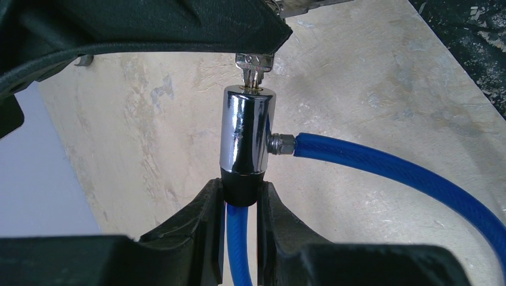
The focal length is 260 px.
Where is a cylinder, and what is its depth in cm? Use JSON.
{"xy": [248, 102], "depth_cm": 11.0}
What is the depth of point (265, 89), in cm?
12.3
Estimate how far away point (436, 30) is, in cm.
16.3
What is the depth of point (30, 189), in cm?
55.9
